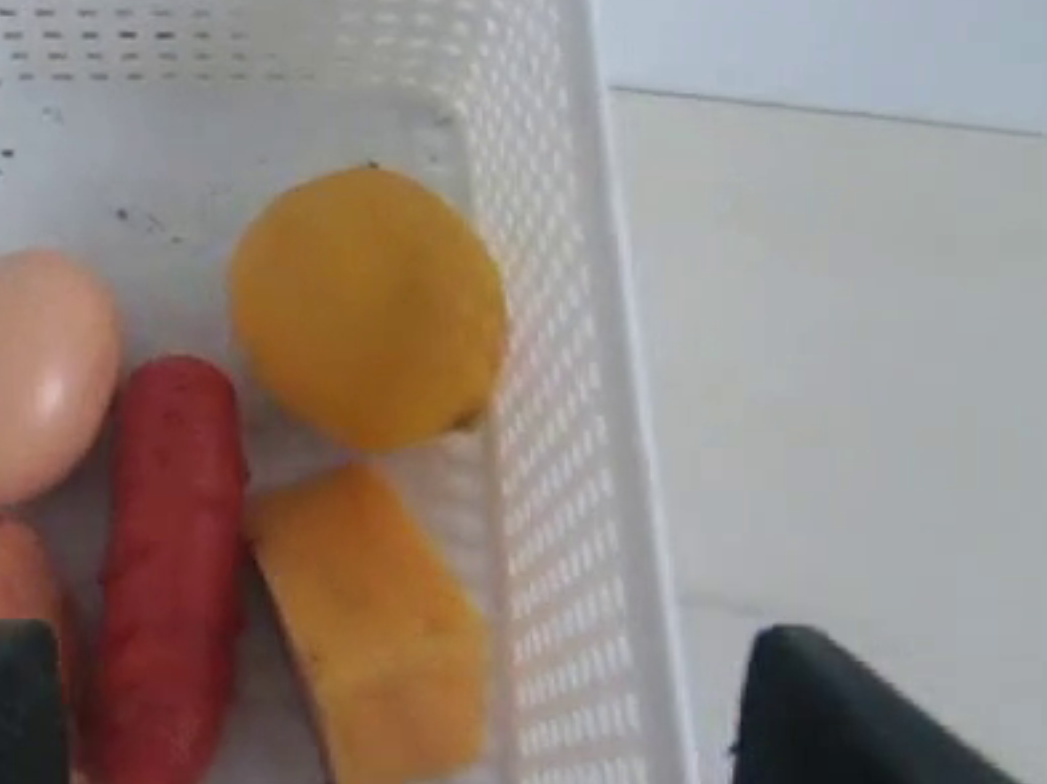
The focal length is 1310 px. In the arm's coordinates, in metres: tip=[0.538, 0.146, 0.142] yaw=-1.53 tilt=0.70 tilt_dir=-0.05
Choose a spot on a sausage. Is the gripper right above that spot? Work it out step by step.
Sausage: pixel (179, 473)
Where the gripper would land: (333, 776)
Gap right in the picture ≈ -0.034 m
Gap up in the picture ≈ 0.058 m
Picture right, in the arm's axes = (cos(yaw), sin(yaw)) = (cos(-1.53), sin(-1.53)) = (0.041, -0.999)
Picture up, in the arm's axes = (-sin(yaw), cos(yaw)) = (0.999, 0.041)
Move = gap right · picture right + gap up · picture up = -0.034 · (0.041, -0.999) + 0.058 · (0.999, 0.041) = (0.057, 0.036) m
Target = tip + move = (0.538, 0.146) + (0.057, 0.036) = (0.595, 0.182) m
Length of the move = √(0.057² + 0.036²) = 0.067 m
Lined up (within 0.02 m)? 0.067 ≥ 0.02, so no
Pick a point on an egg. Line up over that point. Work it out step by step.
Egg: pixel (19, 340)
Where the gripper would land: (333, 776)
Gap right in the picture ≈ -0.067 m
Gap up in the picture ≈ 0.083 m
Picture right, in the arm's axes = (cos(yaw), sin(yaw)) = (cos(-1.53), sin(-1.53)) = (0.041, -0.999)
Picture up, in the arm's axes = (-sin(yaw), cos(yaw)) = (0.999, 0.041)
Move = gap right · picture right + gap up · picture up = -0.067 · (0.041, -0.999) + 0.083 · (0.999, 0.041) = (0.080, 0.070) m
Target = tip + move = (0.538, 0.146) + (0.080, 0.070) = (0.618, 0.216) m
Length of the move = √(0.080² + 0.070²) = 0.106 m
Lined up already (within 0.02 m)? 0.106 ≥ 0.02, so no
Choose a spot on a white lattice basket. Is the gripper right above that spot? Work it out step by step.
White lattice basket: pixel (97, 20)
Where the gripper would land: (333, 776)
Gap right in the picture ≈ -0.060 m
Gap up in the picture ≈ 0.171 m
Picture right, in the arm's axes = (cos(yaw), sin(yaw)) = (cos(-1.53), sin(-1.53)) = (0.041, -0.999)
Picture up, in the arm's axes = (-sin(yaw), cos(yaw)) = (0.999, 0.041)
Move = gap right · picture right + gap up · picture up = -0.060 · (0.041, -0.999) + 0.171 · (0.999, 0.041) = (0.168, 0.067) m
Target = tip + move = (0.538, 0.146) + (0.168, 0.067) = (0.706, 0.213) m
Length of the move = √(0.168² + 0.067²) = 0.181 m
Lined up (within 0.02 m)? 0.181 ≥ 0.02, so no
